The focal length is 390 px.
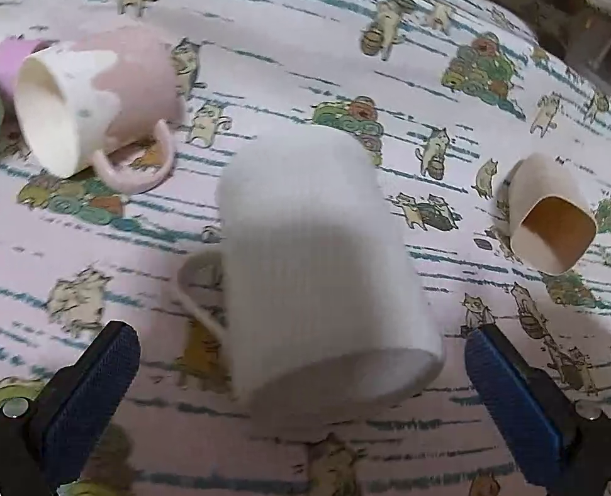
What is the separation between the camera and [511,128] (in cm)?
33.5

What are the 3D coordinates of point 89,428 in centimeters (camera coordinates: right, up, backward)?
(-4.9, -4.3, -7.3)

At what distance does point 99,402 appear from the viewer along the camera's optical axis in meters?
0.079

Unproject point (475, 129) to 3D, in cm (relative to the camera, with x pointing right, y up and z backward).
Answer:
(16.5, 11.2, -33.5)

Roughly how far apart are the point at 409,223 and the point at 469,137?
131mm

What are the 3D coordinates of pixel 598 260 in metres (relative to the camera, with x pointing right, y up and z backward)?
(0.330, -0.023, -0.347)

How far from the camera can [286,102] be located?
310 millimetres

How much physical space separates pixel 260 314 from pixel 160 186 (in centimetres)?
15.2

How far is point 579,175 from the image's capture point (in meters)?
0.375

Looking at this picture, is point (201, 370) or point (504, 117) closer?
point (201, 370)

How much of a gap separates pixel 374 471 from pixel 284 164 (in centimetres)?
13.9

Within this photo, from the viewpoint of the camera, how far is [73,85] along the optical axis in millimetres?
168

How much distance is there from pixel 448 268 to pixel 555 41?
1.213ft

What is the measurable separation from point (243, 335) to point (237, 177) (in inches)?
2.89

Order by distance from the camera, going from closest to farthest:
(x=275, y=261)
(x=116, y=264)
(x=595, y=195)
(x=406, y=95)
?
(x=275, y=261) → (x=116, y=264) → (x=406, y=95) → (x=595, y=195)

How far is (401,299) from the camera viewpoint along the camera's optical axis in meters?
0.124

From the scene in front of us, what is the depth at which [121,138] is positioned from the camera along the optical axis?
8.49 inches

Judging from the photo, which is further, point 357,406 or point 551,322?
point 551,322

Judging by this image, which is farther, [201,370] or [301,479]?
[201,370]

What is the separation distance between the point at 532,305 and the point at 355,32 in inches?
9.77

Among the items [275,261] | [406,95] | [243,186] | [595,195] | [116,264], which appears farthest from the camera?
[595,195]

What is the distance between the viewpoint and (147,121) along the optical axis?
229mm

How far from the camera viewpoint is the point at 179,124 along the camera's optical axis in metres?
0.294
